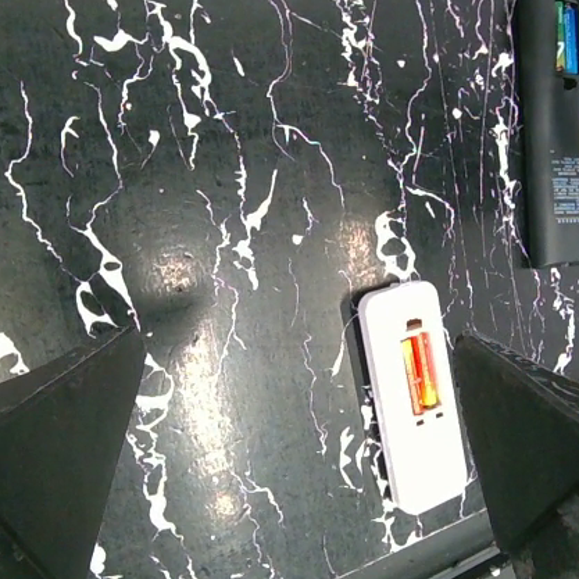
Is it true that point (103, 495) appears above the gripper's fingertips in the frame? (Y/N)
N.

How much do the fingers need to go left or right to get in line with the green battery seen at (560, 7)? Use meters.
About 0.169 m right.

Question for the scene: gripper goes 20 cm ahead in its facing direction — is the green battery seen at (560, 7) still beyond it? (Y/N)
Y.

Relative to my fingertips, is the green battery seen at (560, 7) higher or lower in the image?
In the image, the green battery seen at (560, 7) appears higher than the fingertips.

